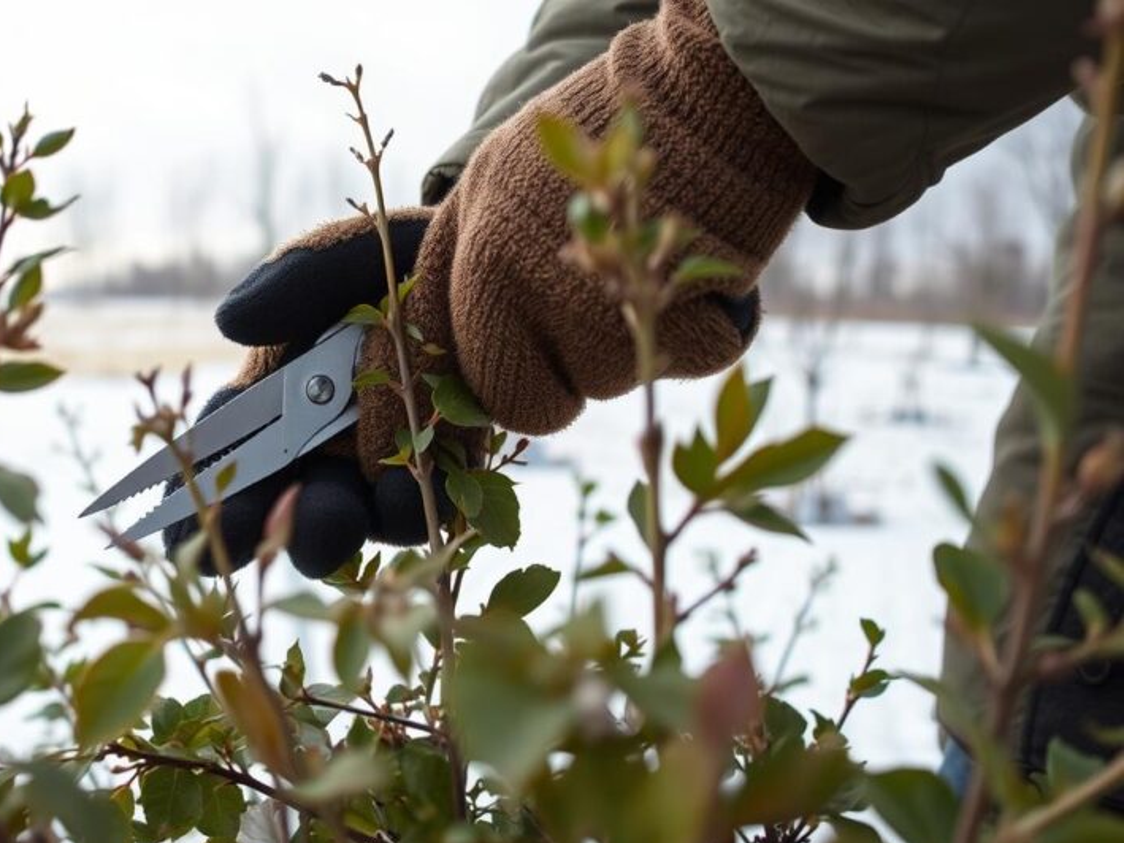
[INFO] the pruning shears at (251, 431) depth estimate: 69.5 cm
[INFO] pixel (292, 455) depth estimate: 68.4 cm
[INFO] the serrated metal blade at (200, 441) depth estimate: 70.1 cm
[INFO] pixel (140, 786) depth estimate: 52.8 cm
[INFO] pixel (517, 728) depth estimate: 34.1 cm
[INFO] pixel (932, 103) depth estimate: 62.6 cm
